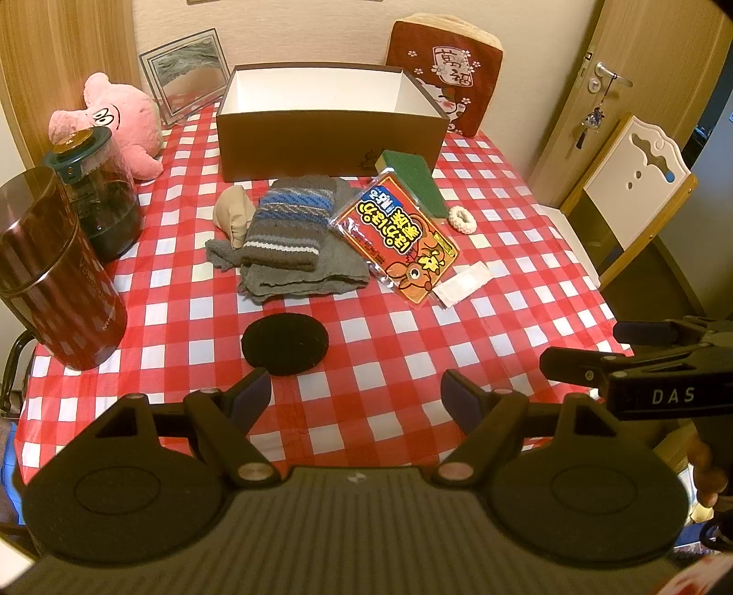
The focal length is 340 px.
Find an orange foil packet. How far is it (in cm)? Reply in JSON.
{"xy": [396, 238], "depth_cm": 40.1}
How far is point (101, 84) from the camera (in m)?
0.37
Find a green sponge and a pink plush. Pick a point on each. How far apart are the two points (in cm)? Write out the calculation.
Green sponge: pixel (412, 181), depth ≈ 44.2 cm
Pink plush: pixel (124, 124), depth ≈ 38.7 cm
Gap in the image plane ≈ 44.2 cm
Depth gap = 44.2 - 38.7 = 5.5 cm
Distance = √(gap in the image plane² + depth gap²) = √(44.2² + 5.5²) = 44.5 cm
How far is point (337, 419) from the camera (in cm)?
30.0
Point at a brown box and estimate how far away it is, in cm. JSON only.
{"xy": [332, 133], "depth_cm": 45.3}
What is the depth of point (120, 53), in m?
0.46
